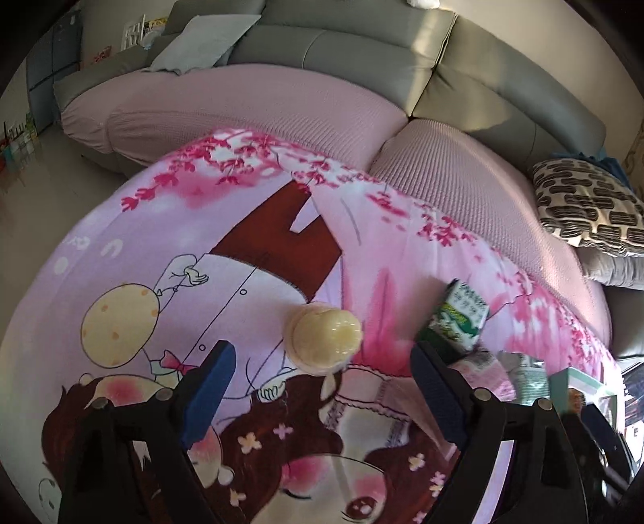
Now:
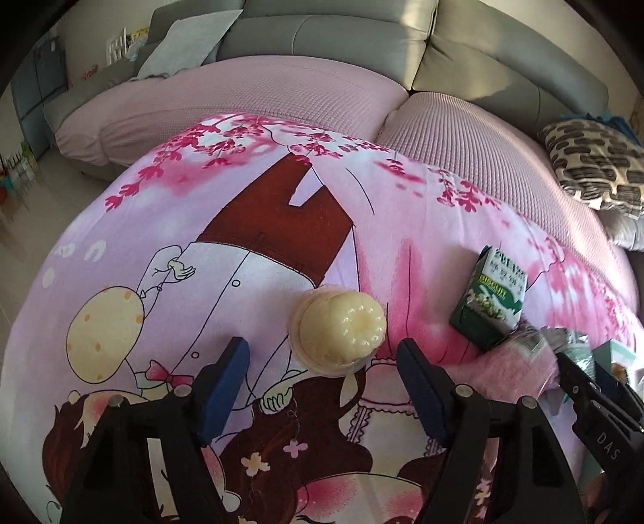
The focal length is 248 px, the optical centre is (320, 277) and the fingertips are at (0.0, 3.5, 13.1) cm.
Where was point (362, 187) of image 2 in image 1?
[353, 218]
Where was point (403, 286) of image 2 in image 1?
[377, 308]
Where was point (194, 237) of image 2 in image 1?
[208, 249]
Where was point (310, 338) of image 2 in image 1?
[301, 343]
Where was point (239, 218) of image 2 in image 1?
[247, 237]
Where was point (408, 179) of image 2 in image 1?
[394, 213]
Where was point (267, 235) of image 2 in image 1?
[271, 255]
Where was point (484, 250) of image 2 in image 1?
[452, 282]
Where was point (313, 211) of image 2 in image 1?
[310, 238]
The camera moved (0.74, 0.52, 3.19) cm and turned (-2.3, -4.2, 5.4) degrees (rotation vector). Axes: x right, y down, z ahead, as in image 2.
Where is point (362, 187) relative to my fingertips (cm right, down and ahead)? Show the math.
Same point in image 1: (353, 218)
Lens distortion: too large to triangulate
Depth ≈ 18.5 cm
Right of the camera ≈ 3.3 cm
Down from the camera ≈ -7.1 cm
From the fingertips = (right, down, depth) - fingertips = (3.3, -7.1, 18.5) - (0.0, 3.5, 13.1) = (3.3, -10.6, 5.4) cm
Between the fingers? no
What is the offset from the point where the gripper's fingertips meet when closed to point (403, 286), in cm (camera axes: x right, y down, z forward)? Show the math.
Same point in image 1: (377, 308)
Lens distortion: small
Without the rotation = (377, 308) rotated by (2.3, 4.2, -5.4) degrees = (398, 292)
Parallax in y = 292 - 286 = 6 px, too small to triangulate
Depth ≈ 14.1 cm
Right of the camera ≈ 4.9 cm
Down from the camera ≈ 0.5 cm
From the fingertips = (right, down, depth) - fingertips = (4.9, 0.5, 14.1) - (0.0, 3.5, 13.1) = (4.9, -3.0, 1.0) cm
Between the fingers? no
